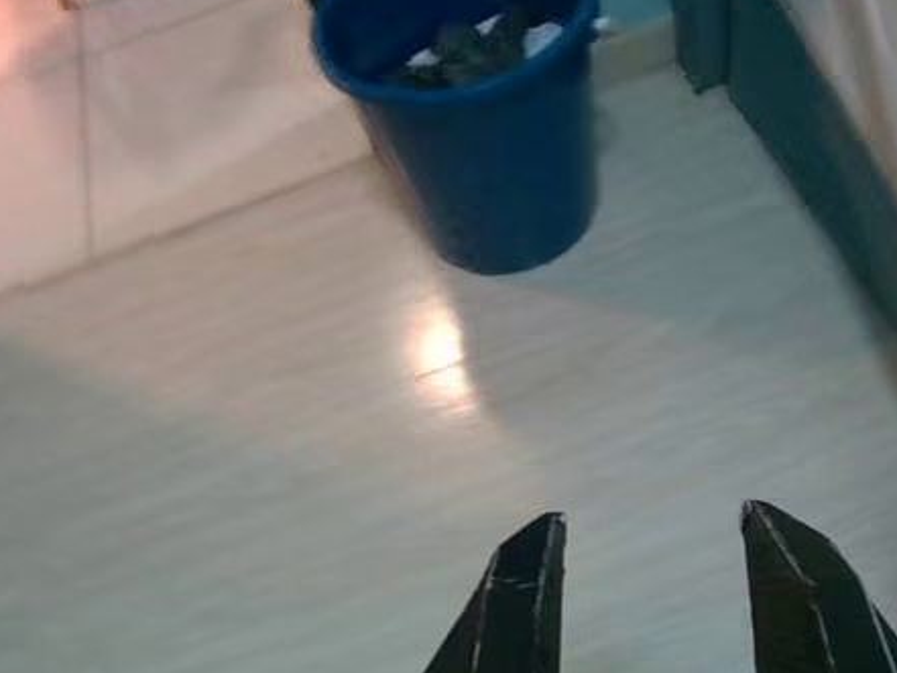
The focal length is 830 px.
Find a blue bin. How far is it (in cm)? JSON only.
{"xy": [493, 157], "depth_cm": 82.6}
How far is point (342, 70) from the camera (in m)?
0.856
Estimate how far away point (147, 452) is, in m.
0.933
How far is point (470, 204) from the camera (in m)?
0.865
